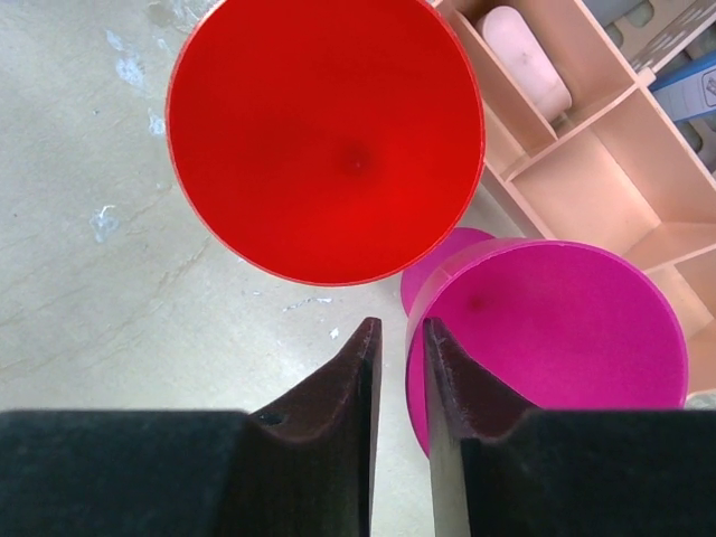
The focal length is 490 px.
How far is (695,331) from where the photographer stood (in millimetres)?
288

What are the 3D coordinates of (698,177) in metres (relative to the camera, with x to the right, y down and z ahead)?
(0.151, -0.041, 0.201)

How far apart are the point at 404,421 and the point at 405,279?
9.3 centimetres

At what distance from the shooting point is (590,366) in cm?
16.1

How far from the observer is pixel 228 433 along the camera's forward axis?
0.034 m

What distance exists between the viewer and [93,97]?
11.65 inches

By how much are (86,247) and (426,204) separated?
0.790 ft

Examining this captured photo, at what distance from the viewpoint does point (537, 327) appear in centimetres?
18.0

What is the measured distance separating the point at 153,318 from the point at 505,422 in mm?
280

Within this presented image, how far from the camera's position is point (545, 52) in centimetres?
23.8

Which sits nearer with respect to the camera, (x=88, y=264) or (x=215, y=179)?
(x=215, y=179)

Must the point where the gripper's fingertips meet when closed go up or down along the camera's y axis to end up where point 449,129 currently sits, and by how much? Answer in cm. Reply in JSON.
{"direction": "up", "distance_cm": 5.9}

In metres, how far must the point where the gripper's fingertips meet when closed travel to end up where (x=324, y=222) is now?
0.044

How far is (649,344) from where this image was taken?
13.9cm

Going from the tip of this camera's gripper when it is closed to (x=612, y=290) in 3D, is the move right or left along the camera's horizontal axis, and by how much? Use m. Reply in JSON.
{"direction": "right", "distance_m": 0.065}

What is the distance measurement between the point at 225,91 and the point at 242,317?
186 mm

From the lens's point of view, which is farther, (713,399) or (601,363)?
(713,399)

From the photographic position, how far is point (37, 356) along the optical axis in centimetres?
31.6

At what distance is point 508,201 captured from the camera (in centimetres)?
26.6

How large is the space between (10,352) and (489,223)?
30.4 cm

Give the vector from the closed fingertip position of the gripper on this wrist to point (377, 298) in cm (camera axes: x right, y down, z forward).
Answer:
(-0.1, 0.1, 15.2)

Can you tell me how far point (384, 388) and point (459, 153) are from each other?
7.92 inches

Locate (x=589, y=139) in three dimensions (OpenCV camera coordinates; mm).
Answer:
(128, -72, 258)

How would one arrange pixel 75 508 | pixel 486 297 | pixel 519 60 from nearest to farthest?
pixel 75 508
pixel 486 297
pixel 519 60

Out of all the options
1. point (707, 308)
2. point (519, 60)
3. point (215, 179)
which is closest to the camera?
point (215, 179)

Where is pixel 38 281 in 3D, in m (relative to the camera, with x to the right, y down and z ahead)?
(-0.191, 0.008, 0.310)

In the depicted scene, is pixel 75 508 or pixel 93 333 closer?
pixel 75 508
